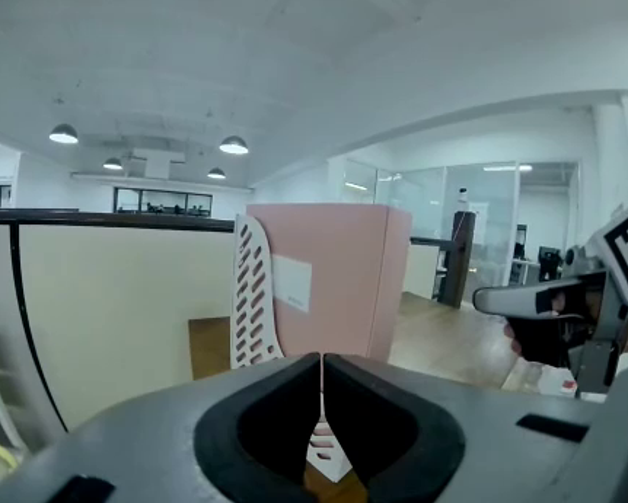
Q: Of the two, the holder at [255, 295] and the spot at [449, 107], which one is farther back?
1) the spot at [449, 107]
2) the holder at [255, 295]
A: 1
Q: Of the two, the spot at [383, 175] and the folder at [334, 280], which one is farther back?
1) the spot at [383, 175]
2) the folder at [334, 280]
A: 1
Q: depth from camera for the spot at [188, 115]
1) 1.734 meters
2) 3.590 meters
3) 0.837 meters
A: 2
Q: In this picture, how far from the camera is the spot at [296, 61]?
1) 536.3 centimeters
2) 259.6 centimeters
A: 2
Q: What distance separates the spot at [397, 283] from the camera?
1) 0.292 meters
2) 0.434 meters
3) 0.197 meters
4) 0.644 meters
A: 3
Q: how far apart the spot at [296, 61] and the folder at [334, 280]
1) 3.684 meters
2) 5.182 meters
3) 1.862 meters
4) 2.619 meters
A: 1
